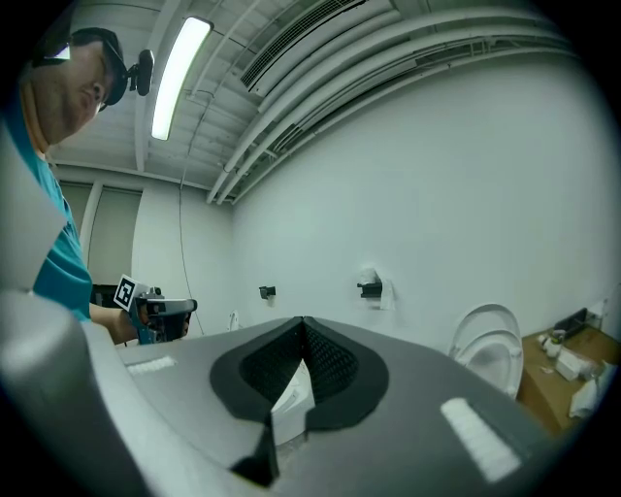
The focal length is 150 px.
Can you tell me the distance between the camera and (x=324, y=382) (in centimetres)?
6.9

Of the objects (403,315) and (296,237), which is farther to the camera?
(296,237)

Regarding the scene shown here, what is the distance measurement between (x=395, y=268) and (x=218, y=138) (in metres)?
2.327

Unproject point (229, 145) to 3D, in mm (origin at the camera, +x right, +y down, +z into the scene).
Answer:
(-1075, -1349, 1583)

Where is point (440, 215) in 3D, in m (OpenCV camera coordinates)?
(0.723, -0.169, 0.652)

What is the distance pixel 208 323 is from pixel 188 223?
5.054 ft

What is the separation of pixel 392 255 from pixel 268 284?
4.292ft

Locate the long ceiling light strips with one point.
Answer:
(179, 74)

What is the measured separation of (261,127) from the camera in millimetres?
1067

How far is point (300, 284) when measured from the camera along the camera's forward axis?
1.291 m

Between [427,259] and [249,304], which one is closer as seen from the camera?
[427,259]

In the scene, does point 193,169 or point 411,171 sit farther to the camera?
point 193,169

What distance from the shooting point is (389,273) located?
82.7cm

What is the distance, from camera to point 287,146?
144.0 centimetres

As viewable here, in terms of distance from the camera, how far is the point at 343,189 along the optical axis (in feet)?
3.492

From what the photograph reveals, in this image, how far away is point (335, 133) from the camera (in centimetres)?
113.5

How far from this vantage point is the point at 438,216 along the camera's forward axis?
0.660 metres

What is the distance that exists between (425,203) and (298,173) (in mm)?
1167
